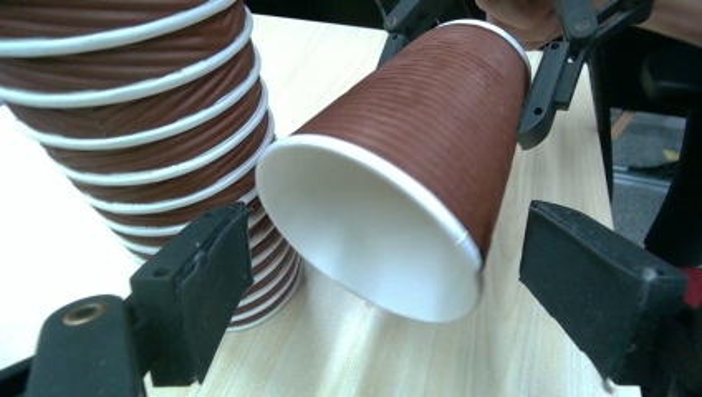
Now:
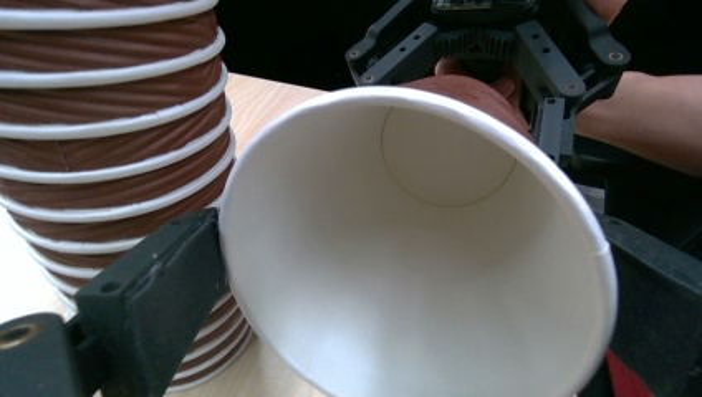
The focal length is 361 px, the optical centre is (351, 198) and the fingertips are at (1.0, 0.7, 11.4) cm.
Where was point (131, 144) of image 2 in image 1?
[162, 105]
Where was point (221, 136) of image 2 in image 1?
[252, 89]
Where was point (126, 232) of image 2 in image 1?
[170, 192]
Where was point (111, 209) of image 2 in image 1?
[153, 171]
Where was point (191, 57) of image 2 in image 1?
[208, 5]
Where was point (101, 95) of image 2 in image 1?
[124, 56]
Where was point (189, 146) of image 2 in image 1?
[220, 103]
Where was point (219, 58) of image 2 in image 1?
[241, 3]
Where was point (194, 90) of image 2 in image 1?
[218, 41]
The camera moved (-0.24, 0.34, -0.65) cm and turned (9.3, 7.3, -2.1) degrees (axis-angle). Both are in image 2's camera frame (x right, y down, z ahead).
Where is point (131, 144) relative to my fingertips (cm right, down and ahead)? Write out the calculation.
Match in image 1: (162, 105)
Lens distortion: small
Corrected for the turn = (162, 105) rotated by (-9.3, -7.3, 2.1) degrees = (109, 153)
Shift in x = 109 - 131 = -22 px
Pixels from centre = 109 - 351 = -242 px
Depth = (focal length * move right - pixels from centre * move ahead) / shift = (361 * (-0.24) - (-242) * (-0.65)) / (-22) = (-86.64 - 157.3) / (-22) = -243.94 / (-22) = 11.1 cm
Right of the camera = (x - centre x) * depth / focal length = (131 - 351) * 11.1 / 361 = -6.8 cm
Down from the camera = (y - centre y) * depth / focal length = (144 - 198) * 11.1 / 361 = -1.7 cm
Offset = (right, down, depth) - fingertips = (-6.8, -1.7, 11.1) - (1.0, 0.7, 11.4) = (-7.8, -2.4, -0.3) cm
Is that point where the fingertips would close? no
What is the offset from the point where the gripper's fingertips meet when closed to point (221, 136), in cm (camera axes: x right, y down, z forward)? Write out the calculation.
Match in image 1: (252, 89)
Lens distortion: small, but the point shifts too little to triangulate reliably
Depth by eye ~ 14.3 cm
Right of the camera = (x - centre x) * depth / focal length = (221 - 351) * 14.3 / 361 = -5.1 cm
Down from the camera = (y - centre y) * depth / focal length = (136 - 198) * 14.3 / 361 = -2.5 cm
Offset = (right, down, depth) - fingertips = (-5.1, -2.5, 14.3) - (1.0, 0.7, 11.4) = (-6.1, -3.2, 2.9) cm
Is that point where the fingertips would close? no
